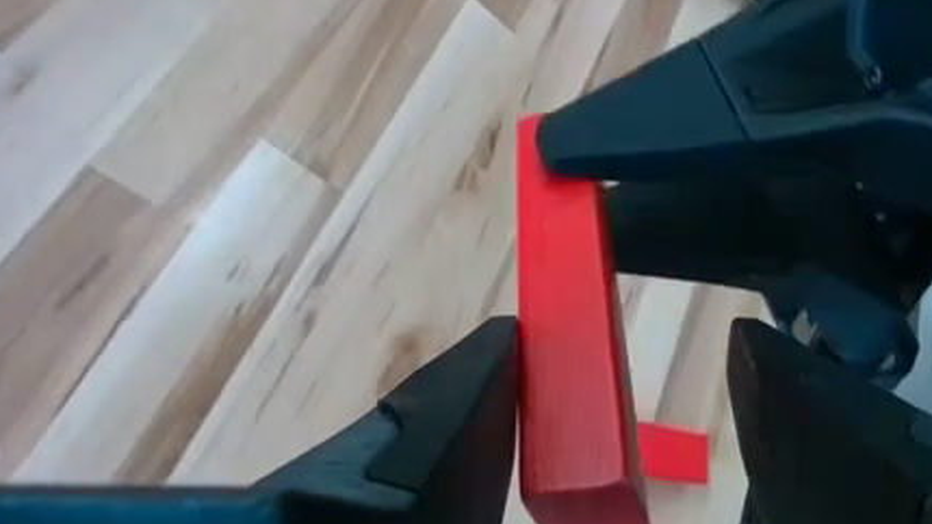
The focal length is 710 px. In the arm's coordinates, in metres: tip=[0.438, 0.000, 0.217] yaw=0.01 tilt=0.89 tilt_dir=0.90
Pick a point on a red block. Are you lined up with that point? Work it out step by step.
Red block: pixel (579, 462)
Going straight down, the gripper lands at: (250, 412)
Gap right in the picture ≈ -0.015 m, after correcting for the viewing angle (in raw pixels, the point is right of the landing spot)
Gap up in the picture ≈ -0.016 m
Picture right, in the arm's axes = (cos(yaw), sin(yaw)) = (cos(0.01), sin(0.01)) = (1.000, 0.010)
Picture up, in the arm's axes = (-sin(yaw), cos(yaw)) = (-0.010, 1.000)
Move = gap right × picture right + gap up × picture up = -0.015 × (1.000, 0.010) + (-0.016) × (-0.010, 1.000) = (-0.015, -0.016) m
New position = tip + move = (0.438, 0.000) + (-0.015, -0.016) = (0.423, -0.016) m
Distance to move = √((-0.015)² + (-0.016)²) = 0.022 m
Lined up (within 0.02 m)? 0.022 ≥ 0.02, so no
